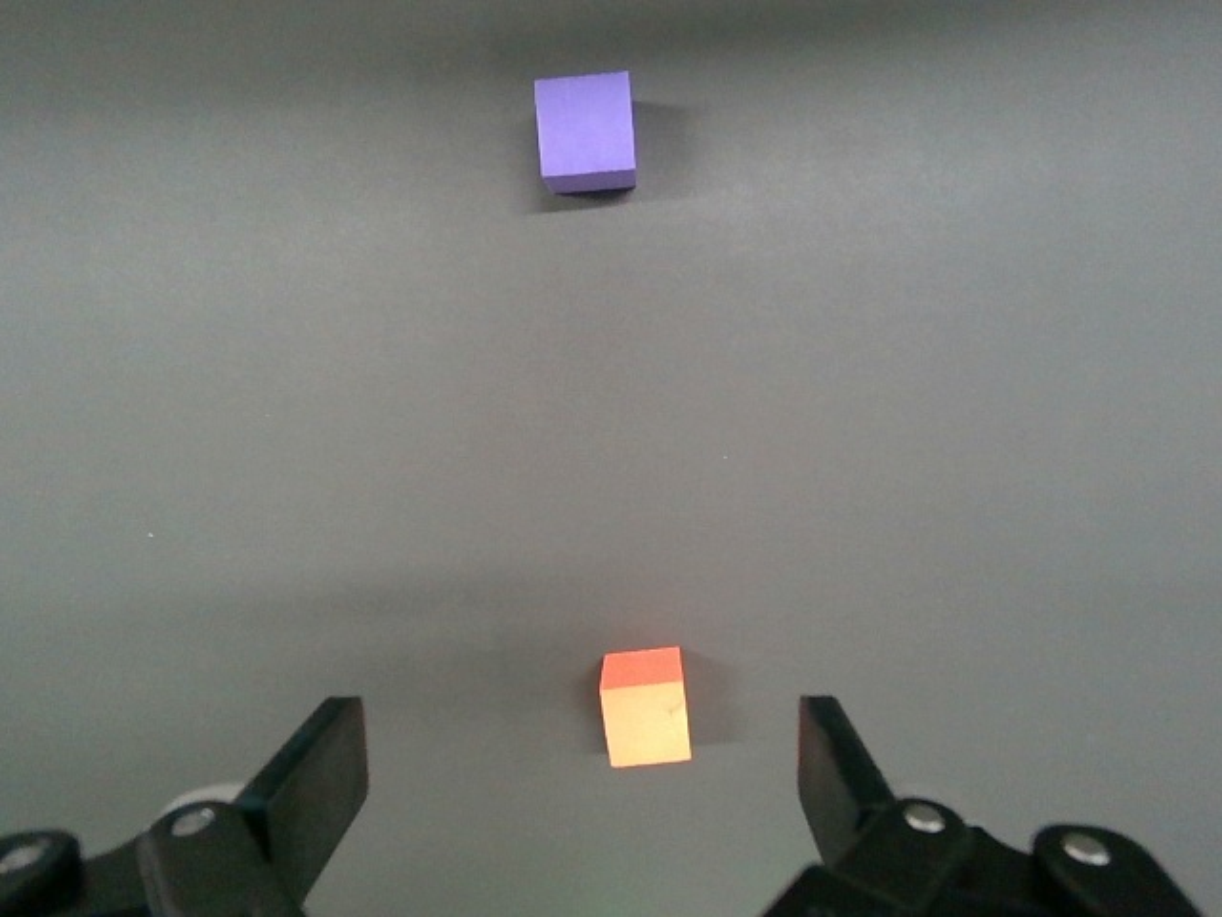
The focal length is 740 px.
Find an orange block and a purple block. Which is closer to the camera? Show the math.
Orange block: pixel (646, 709), depth ≈ 54.2 cm
Purple block: pixel (585, 130), depth ≈ 47.6 cm
Depths: 47.6 < 54.2
Closer to the camera: purple block
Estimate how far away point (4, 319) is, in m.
0.567
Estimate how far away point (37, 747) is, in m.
0.630
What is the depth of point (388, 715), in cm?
61.3
